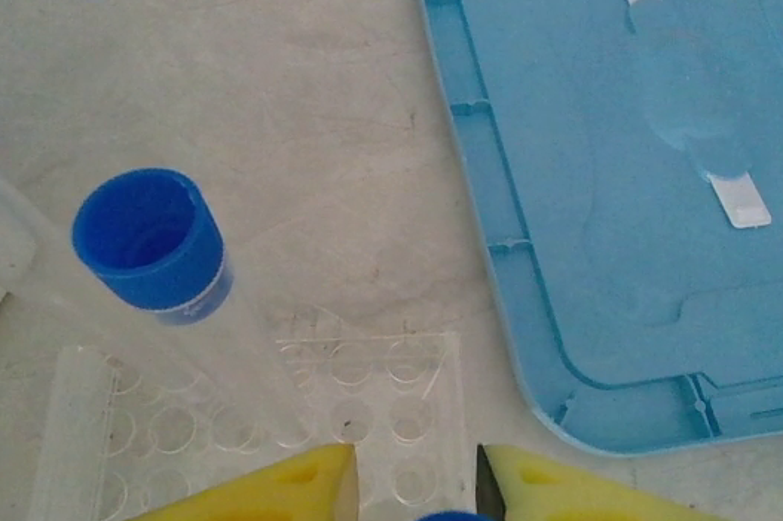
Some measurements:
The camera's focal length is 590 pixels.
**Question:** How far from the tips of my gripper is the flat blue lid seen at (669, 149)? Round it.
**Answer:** about 23 cm

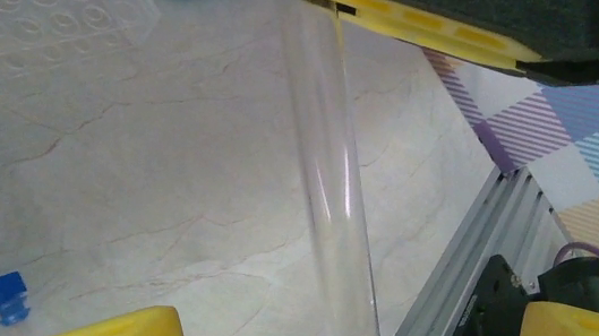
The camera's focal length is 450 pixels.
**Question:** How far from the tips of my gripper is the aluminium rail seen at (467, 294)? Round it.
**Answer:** about 37 cm

